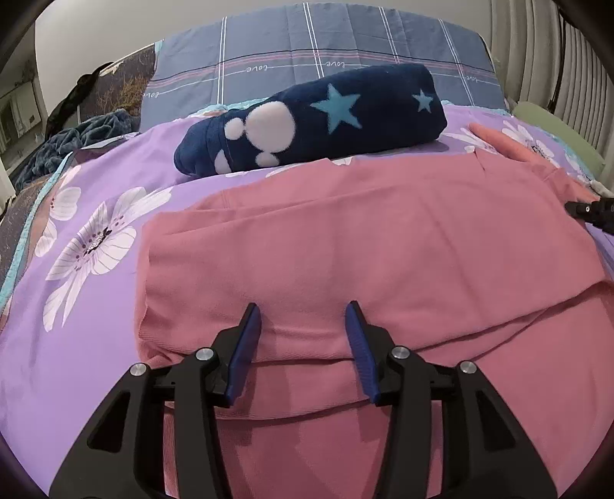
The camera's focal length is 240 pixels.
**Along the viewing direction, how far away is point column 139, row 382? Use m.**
0.056

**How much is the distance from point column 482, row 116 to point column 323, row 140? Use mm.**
507

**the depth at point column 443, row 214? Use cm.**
15.0

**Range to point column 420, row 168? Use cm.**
19.3

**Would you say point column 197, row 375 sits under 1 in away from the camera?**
no

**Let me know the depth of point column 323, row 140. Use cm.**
24.1

